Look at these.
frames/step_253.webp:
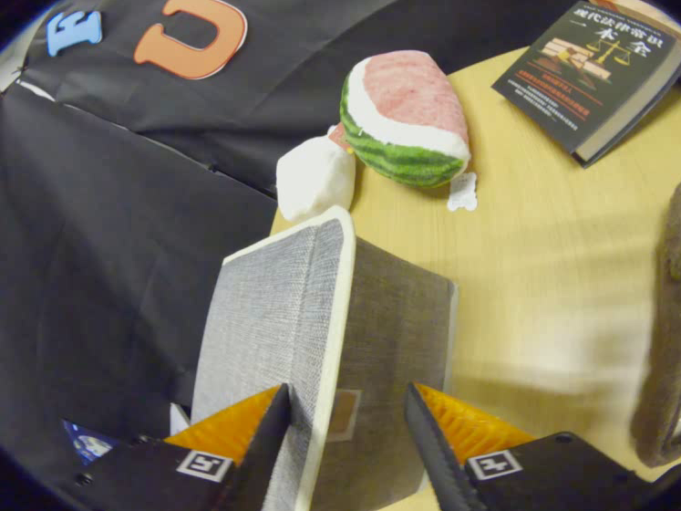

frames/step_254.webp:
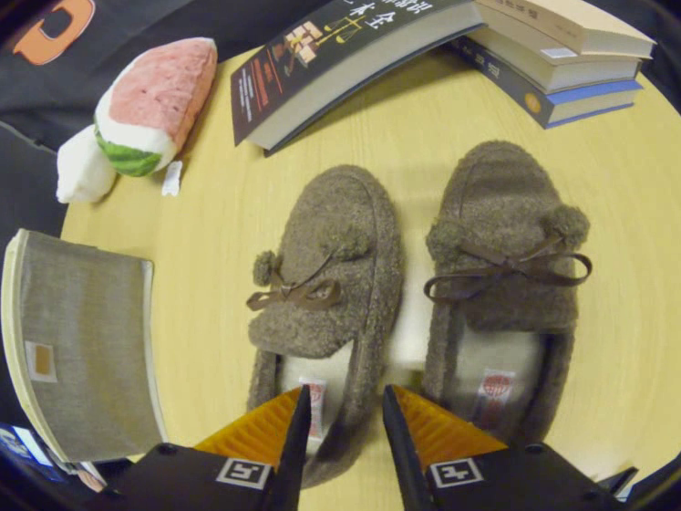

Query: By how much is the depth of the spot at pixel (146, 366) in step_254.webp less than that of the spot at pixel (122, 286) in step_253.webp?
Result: 524 millimetres.
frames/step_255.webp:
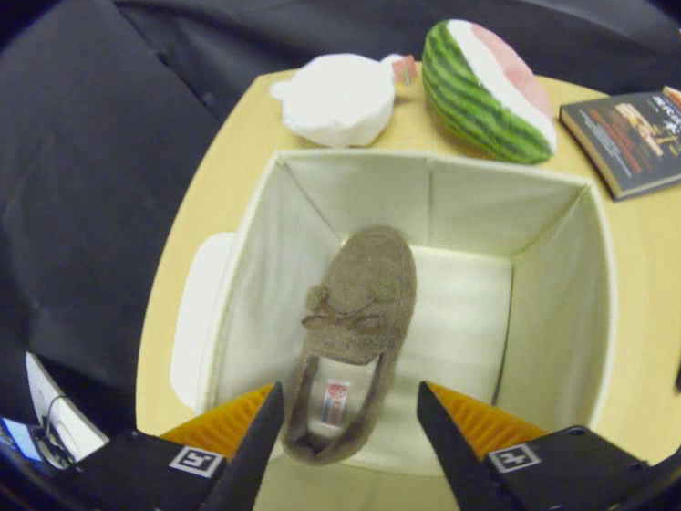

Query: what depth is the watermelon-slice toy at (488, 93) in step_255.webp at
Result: Roughly 224 millimetres.
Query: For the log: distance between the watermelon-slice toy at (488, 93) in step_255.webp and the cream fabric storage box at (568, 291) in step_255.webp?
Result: Roughly 231 millimetres.
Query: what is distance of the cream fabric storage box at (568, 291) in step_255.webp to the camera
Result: Roughly 137 millimetres.
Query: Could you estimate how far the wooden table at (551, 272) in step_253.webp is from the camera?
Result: Roughly 210 millimetres.
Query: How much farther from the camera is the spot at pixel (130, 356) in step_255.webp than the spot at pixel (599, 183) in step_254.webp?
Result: 614 millimetres.
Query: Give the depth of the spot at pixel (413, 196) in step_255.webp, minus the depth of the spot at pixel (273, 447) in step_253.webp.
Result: 100 millimetres.
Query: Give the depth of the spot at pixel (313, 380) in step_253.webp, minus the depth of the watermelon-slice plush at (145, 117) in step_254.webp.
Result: -127 millimetres.
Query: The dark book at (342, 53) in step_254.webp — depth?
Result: Roughly 188 millimetres.
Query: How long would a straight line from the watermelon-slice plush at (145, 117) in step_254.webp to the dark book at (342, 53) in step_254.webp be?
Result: Roughly 238 millimetres.
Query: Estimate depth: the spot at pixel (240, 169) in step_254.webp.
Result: Roughly 294 millimetres.
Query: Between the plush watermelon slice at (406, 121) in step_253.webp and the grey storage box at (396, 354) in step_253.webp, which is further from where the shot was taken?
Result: The plush watermelon slice.
